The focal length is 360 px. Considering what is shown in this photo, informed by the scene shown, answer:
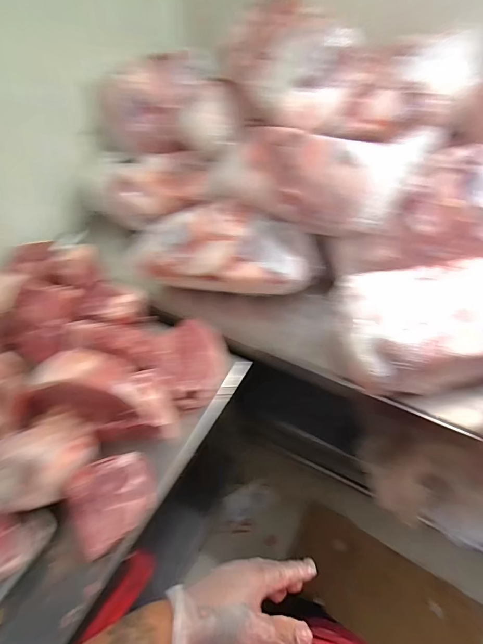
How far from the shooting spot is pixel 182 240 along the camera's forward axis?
0.710 metres

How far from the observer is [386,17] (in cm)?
121.0

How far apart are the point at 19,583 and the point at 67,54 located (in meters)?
1.035

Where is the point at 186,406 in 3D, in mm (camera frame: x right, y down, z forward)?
(-100, 153, 649)

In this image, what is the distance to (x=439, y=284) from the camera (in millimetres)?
548

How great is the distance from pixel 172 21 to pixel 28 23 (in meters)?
0.589

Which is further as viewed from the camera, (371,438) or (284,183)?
(371,438)

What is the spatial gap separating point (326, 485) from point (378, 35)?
160.5 centimetres

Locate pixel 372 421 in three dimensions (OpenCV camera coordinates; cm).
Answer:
(32.5, 24.8, 88.5)

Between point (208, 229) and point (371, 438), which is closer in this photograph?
point (208, 229)

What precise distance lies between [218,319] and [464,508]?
73.8cm

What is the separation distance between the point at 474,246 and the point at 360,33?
1058mm

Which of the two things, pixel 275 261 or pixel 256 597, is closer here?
pixel 256 597

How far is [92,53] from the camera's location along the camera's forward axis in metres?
0.842

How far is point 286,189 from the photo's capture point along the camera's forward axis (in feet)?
2.031

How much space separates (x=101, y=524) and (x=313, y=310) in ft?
1.660

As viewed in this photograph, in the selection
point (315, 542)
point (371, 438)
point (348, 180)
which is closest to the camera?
point (348, 180)

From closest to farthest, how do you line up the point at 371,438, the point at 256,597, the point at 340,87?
the point at 256,597
the point at 340,87
the point at 371,438

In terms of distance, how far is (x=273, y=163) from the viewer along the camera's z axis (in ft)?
2.059

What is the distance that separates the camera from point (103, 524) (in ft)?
1.682

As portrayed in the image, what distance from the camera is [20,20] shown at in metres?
0.756

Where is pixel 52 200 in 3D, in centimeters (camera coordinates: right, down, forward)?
(-50.3, -32.3, 94.6)

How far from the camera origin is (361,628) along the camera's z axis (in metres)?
1.086
